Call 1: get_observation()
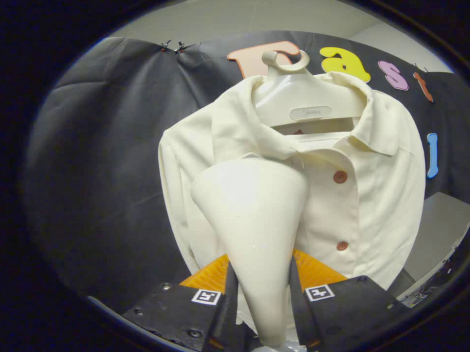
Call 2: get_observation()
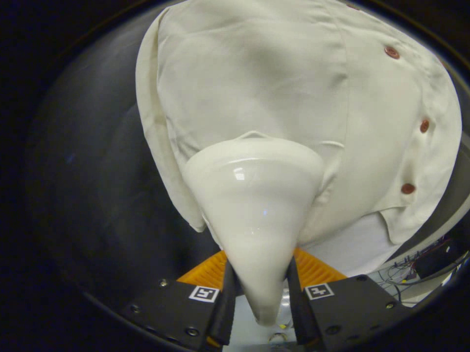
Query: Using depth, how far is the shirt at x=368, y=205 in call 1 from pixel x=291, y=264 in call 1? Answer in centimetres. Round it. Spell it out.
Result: twelve centimetres
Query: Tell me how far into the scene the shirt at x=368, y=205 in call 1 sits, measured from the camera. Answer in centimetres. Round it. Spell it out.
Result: thirteen centimetres
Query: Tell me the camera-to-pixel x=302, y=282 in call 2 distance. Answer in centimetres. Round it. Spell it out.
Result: seven centimetres
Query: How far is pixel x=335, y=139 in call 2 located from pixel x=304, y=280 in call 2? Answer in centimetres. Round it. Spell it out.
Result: eleven centimetres
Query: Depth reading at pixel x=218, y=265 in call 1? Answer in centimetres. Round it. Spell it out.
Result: ten centimetres
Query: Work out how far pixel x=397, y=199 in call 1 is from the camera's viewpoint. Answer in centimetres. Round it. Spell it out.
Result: twelve centimetres
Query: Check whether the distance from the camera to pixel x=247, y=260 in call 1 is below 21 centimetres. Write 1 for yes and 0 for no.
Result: 1
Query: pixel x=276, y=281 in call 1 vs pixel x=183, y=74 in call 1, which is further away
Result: pixel x=183, y=74 in call 1
